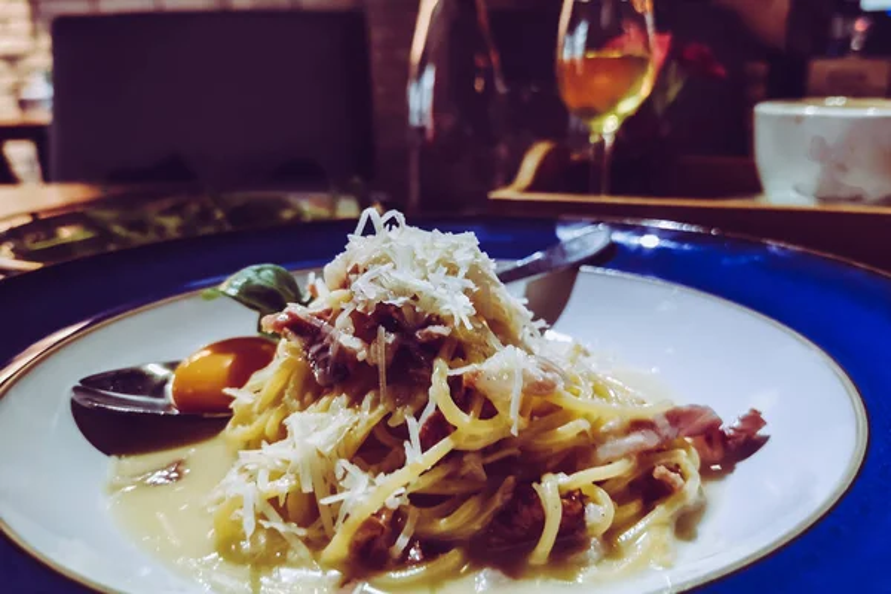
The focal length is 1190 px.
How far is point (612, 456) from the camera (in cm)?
30.9
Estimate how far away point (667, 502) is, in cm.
29.6
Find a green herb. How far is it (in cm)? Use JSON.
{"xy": [260, 288], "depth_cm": 35.1}
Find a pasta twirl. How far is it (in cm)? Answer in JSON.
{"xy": [446, 425], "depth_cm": 30.4}
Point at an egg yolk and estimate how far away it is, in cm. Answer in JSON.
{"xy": [219, 373], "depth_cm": 35.2}
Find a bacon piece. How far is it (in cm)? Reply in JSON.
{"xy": [692, 429], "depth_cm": 30.9}
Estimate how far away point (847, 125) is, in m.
0.415
